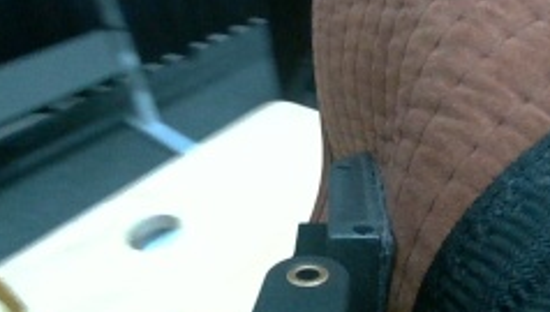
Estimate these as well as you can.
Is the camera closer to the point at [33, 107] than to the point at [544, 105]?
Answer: no
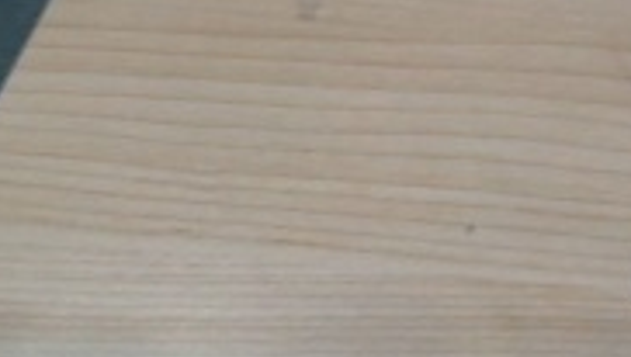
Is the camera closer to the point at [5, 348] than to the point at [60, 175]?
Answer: yes
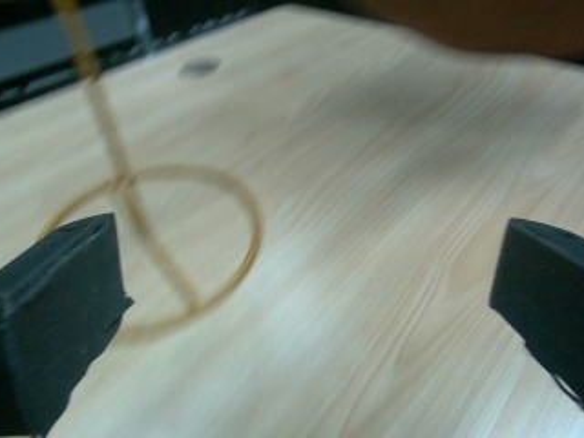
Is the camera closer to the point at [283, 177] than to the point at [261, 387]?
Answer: no
